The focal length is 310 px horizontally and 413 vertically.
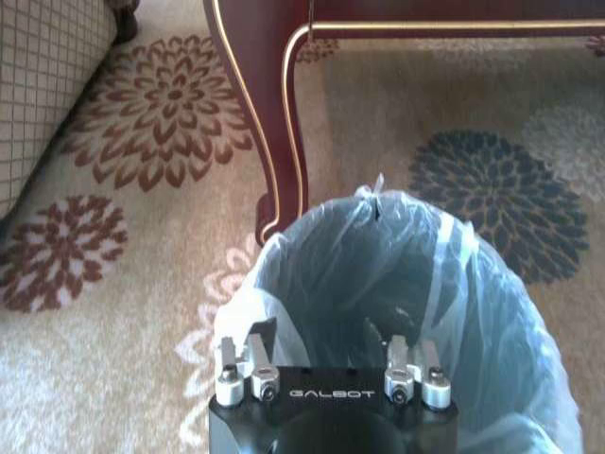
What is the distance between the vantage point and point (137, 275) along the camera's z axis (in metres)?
0.623

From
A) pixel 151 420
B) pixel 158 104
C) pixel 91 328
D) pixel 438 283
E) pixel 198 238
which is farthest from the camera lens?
pixel 158 104

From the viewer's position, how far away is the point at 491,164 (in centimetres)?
79.0

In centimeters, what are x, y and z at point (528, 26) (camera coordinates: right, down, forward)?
(29.7, -20.0, 40.6)

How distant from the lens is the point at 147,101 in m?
0.918

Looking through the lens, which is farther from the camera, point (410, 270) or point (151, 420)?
point (151, 420)

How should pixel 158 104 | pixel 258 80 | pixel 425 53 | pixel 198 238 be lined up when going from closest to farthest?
pixel 258 80 < pixel 198 238 < pixel 158 104 < pixel 425 53

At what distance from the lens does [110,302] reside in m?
0.591

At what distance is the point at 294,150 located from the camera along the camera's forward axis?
506 mm

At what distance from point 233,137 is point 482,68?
83.6 centimetres

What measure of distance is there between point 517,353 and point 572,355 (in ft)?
1.360

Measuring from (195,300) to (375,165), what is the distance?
1.605 ft

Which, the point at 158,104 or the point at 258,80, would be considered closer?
the point at 258,80

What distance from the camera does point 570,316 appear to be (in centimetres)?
58.7

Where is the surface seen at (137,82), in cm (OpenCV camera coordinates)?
(-53.3, -34.5, 96.8)

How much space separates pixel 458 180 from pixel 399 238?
515 millimetres

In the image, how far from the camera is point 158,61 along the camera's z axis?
1.028 meters

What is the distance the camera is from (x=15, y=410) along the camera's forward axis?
492 mm

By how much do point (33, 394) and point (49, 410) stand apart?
1.60 inches

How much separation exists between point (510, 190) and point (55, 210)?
1080 millimetres

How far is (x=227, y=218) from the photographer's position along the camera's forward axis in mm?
706

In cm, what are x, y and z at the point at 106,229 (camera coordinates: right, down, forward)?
(-44.5, 0.2, 68.0)

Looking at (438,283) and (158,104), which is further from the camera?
(158,104)
